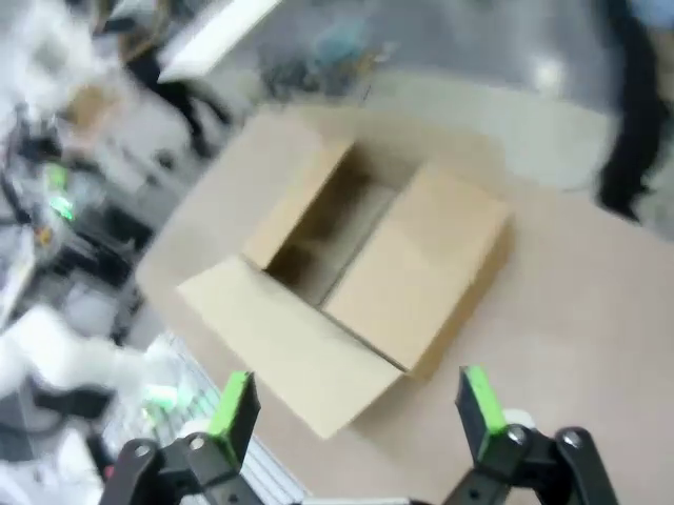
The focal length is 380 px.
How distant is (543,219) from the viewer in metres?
0.493

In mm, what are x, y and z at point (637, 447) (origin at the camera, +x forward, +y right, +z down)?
(311, 366, 219)

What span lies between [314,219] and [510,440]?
574mm

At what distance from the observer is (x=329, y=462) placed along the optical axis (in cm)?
53.4

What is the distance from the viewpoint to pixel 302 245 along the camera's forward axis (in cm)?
64.6

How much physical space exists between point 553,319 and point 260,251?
0.430 meters

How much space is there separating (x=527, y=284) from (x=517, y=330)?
65mm

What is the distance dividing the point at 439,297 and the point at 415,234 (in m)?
0.084

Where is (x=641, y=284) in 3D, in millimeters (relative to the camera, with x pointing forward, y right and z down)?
(381, 403, 26)

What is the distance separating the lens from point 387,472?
1.577 ft

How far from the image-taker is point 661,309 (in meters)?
0.353

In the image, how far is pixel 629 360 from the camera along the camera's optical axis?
36.0 centimetres

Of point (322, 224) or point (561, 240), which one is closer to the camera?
point (561, 240)

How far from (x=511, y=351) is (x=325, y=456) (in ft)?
1.031

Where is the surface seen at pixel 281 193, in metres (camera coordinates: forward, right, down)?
(0.863, -0.111, -0.163)

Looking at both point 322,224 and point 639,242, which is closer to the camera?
point 639,242

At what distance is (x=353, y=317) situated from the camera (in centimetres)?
45.9

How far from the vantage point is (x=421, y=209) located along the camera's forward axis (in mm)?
459

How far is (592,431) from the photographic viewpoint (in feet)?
1.166

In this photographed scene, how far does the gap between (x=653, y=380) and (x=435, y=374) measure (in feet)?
0.981
